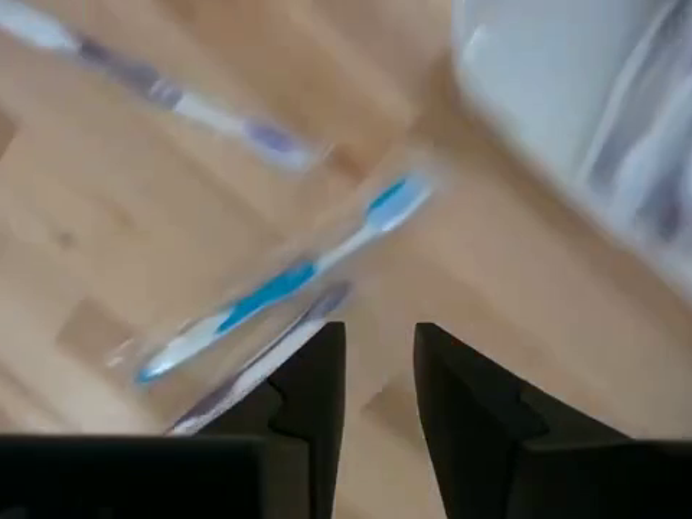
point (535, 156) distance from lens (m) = 0.214
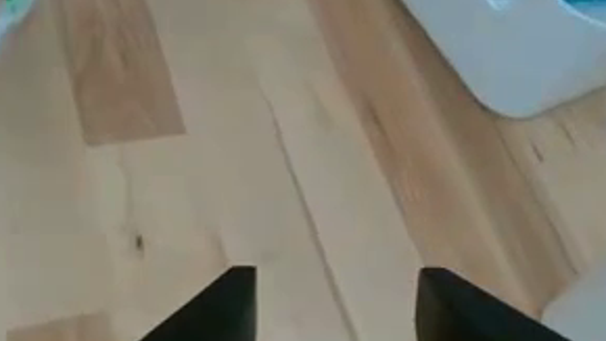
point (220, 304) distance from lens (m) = 0.089
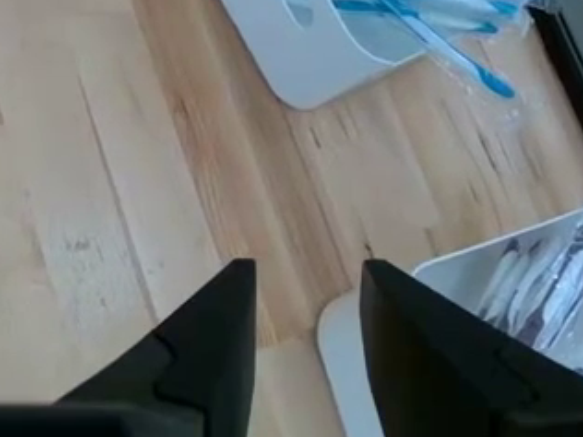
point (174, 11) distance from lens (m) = 0.348
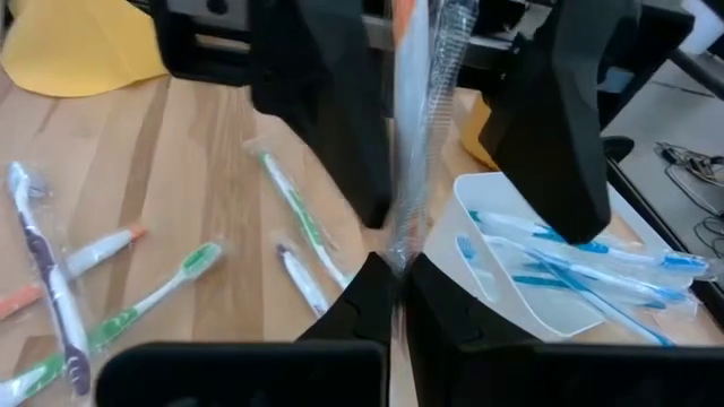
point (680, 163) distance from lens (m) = 2.852
